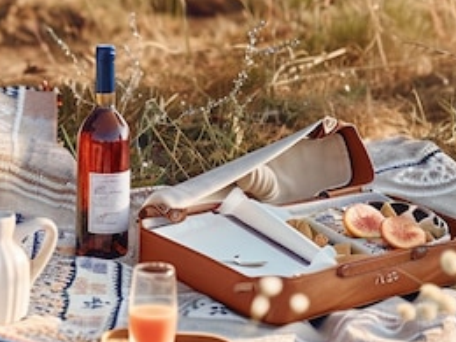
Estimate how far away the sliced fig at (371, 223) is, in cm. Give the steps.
Edges: (343, 213), (393, 213)
Actual size ≈ 13.7 cm
Size in pixels = 393 − 343 = 50 px
Focal length ≈ 1510 px
Distance from the camera = focal length × actual size ÷ size in pixels = 1510 × 13.7 ÷ 50 = 413.7 cm
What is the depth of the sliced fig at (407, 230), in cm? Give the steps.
Edges: (380, 232), (426, 232)
Actual size ≈ 12.1 cm
Size in pixels = 426 − 380 = 46 px
Distance from the camera = focal length × actual size ÷ size in pixels = 1510 × 12.1 ÷ 46 = 397.2 cm
